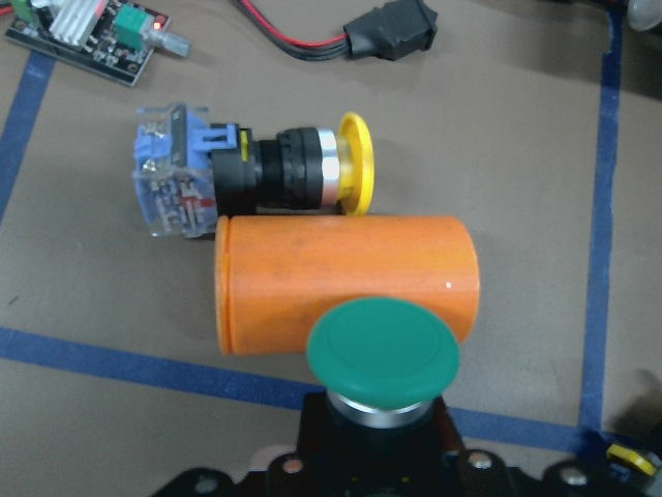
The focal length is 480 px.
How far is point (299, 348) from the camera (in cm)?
15.4
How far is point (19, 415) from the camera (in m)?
0.163
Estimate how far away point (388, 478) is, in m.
0.119
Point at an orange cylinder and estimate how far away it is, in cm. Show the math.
Location: (286, 268)
Edges: (215, 285), (478, 282)
Size in the image = √((478 − 215)² + (285 − 282)²) = 263 px
True size ≈ 8.2 cm
Depth = focal length × true size / size in the image = 480 × 8.2 / 263 = 15.0 cm
